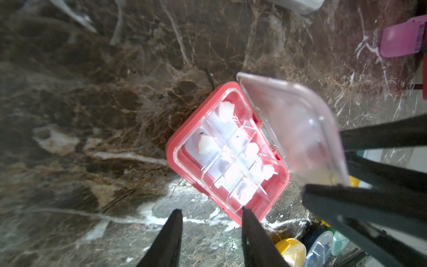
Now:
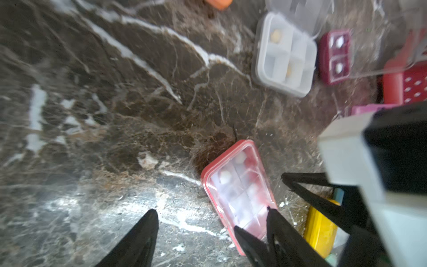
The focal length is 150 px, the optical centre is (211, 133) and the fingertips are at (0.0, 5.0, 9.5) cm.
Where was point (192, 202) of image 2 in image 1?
[159, 189]
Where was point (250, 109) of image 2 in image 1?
[231, 37]
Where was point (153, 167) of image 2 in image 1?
[72, 149]
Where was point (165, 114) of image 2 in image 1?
[66, 54]
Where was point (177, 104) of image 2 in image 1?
[85, 32]
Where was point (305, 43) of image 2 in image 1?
out of view
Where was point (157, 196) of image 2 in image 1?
[95, 191]
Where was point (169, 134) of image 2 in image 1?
[87, 92]
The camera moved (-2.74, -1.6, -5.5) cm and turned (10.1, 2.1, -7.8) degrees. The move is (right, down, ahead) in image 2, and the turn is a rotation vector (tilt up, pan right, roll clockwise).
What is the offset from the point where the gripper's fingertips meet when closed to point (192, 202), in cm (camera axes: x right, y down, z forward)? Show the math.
In image 1: (159, 189)
Lens distortion: small
Corrected for the turn = (159, 189) rotated by (-10.1, -2.1, 7.8) degrees = (138, 214)
Shift in x = 138 − 192 = -54 px
Pixels from centre = 138 − 211 = -73 px
Depth = (focal length × move right − pixels from centre × move ahead) ÷ shift = (150 × (-2.74) − (-73) × (-5.5)) ÷ (-54) = (-411 − 401.5) ÷ (-54) = -812.5 ÷ (-54) = 15.0 cm
Right of the camera ≈ -1.9 cm
Down from the camera ≈ 6.5 cm
From the fingertips = (right, down, depth) − fingertips = (-1.9, 6.5, 15.0) − (0.0, 5.0, 9.5) = (-1.9, 1.5, 5.5) cm
Would closing now pinch that exact spot? no
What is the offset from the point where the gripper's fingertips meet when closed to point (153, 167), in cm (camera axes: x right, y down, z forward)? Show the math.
In image 1: (72, 149)
Lens distortion: small
Corrected for the turn = (72, 149) rotated by (-10.1, -2.1, 7.8) degrees = (55, 157)
Shift in x = 55 − 153 = -98 px
Pixels from centre = 55 − 211 = -156 px
Depth = (focal length × move right − pixels from centre × move ahead) ÷ shift = (150 × (-2.74) − (-156) × (-5.5)) ÷ (-98) = (-411 − 858) ÷ (-98) = -1269 ÷ (-98) = 12.9 cm
Right of the camera ≈ -5.1 cm
Down from the camera ≈ 2.7 cm
From the fingertips = (right, down, depth) − fingertips = (-5.1, 2.7, 12.9) − (0.0, 5.0, 9.5) = (-5.1, -2.3, 3.4) cm
Would closing now pinch that exact spot? no
